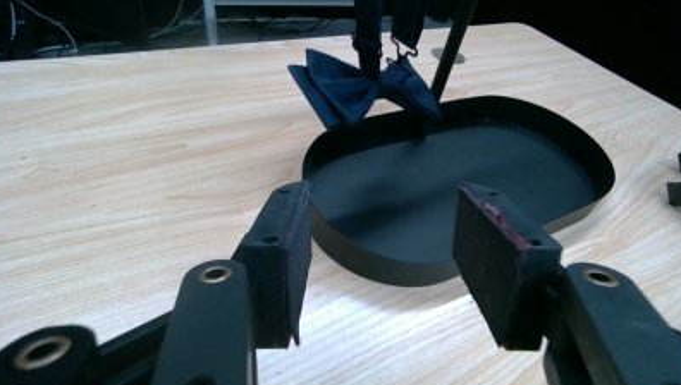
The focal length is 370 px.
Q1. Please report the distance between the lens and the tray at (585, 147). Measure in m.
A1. 0.364 meters

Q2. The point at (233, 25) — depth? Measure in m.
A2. 1.897 meters

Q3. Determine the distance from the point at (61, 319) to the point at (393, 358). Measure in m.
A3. 0.188 meters

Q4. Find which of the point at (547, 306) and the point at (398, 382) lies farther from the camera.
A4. The point at (398, 382)

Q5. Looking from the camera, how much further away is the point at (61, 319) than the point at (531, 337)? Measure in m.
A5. 0.133 meters

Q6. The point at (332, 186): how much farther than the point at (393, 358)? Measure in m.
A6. 0.088 meters

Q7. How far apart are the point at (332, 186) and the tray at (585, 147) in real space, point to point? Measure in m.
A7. 0.260 meters

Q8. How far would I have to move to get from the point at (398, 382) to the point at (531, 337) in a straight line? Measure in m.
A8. 0.154 meters

